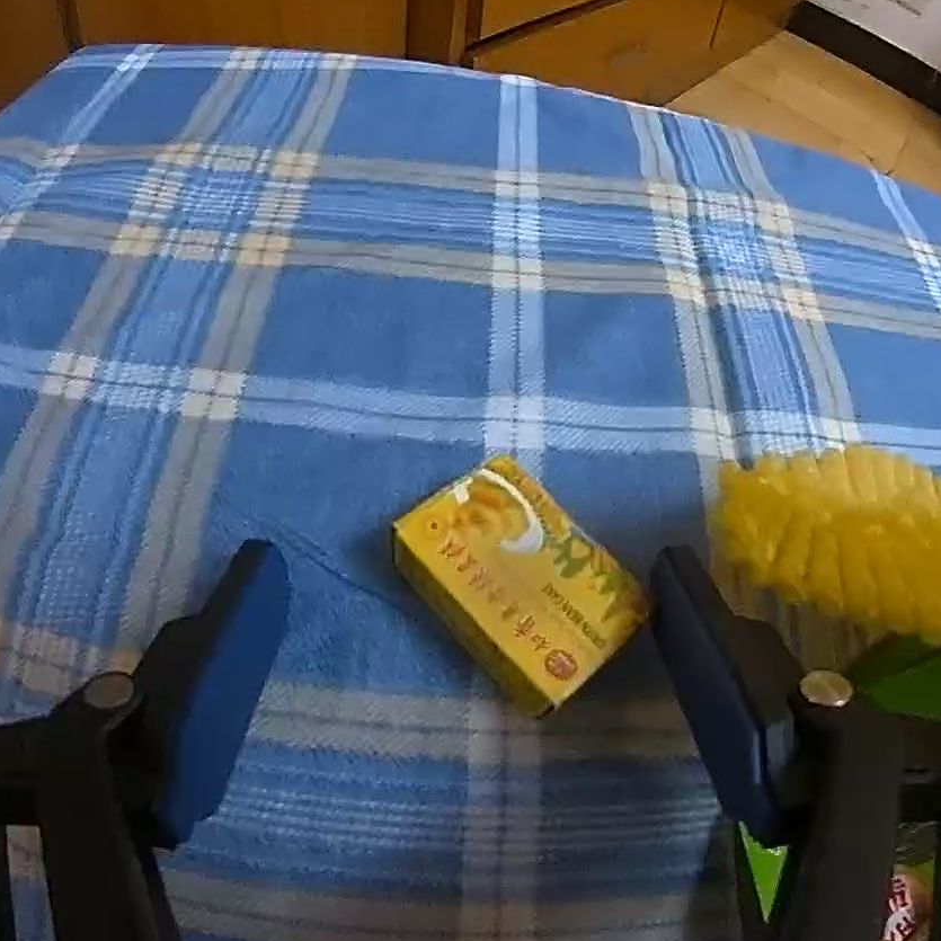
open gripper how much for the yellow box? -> 29 millimetres.
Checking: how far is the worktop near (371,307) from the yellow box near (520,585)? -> 82 millimetres.
